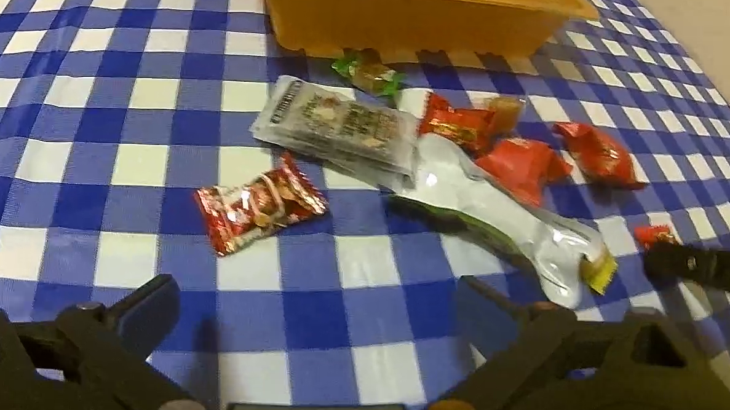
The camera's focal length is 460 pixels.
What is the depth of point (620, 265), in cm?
22.5
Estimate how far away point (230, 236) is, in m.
0.20
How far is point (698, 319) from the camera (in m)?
0.20
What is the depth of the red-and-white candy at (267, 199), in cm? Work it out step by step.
True size ≈ 5.4 cm
Opposite edges: (206, 226), (310, 182)
Size in the image = √((310 − 206)² + (226 − 182)²) = 113 px
Depth = focal length × true size ÷ size in the image = 460 × 5.4 ÷ 113 = 22.0 cm
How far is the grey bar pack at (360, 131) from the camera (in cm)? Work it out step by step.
True size ≈ 8.5 cm
Opposite edges: (264, 105), (416, 147)
Size in the image = √((416 − 264)² + (147 − 105)²) = 158 px
Depth = focal length × true size ÷ size in the image = 460 × 8.5 ÷ 158 = 24.7 cm
